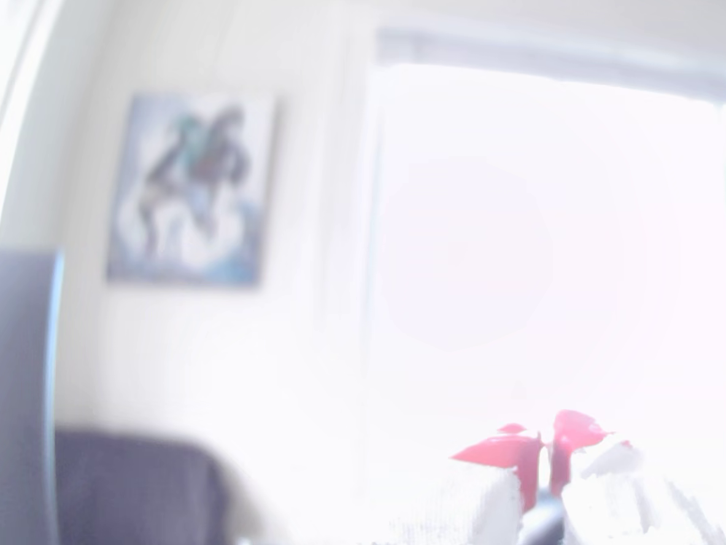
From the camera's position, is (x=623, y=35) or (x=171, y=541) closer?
(x=171, y=541)

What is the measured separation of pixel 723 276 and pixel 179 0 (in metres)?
1.727

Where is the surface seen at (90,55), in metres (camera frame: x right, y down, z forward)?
(-0.793, -0.600, 1.896)

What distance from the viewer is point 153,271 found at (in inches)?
73.32

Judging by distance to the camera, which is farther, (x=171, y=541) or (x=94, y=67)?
(x=94, y=67)

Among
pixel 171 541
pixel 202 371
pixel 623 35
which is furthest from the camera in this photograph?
pixel 623 35

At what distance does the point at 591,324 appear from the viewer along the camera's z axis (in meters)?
1.845

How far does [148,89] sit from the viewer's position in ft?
6.416

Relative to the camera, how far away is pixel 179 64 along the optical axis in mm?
1967

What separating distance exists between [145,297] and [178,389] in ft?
0.816

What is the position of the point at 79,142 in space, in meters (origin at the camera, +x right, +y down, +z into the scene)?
(-0.813, -0.358, 1.935)

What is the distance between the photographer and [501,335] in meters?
1.841

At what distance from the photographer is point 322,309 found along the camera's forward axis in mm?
1831

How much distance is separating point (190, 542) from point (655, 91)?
1.722 m

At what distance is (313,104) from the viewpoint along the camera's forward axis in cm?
193.2

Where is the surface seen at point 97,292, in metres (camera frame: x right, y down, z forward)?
(-0.706, 0.050, 1.856)

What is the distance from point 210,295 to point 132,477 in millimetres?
504

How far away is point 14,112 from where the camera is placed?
63.01 inches

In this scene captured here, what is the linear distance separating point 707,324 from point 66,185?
177.5 centimetres

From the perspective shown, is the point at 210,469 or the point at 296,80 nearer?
the point at 210,469

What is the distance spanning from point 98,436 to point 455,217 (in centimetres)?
107.4

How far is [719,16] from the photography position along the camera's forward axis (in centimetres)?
197.3

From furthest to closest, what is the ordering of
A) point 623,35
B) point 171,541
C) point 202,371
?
1. point 623,35
2. point 202,371
3. point 171,541
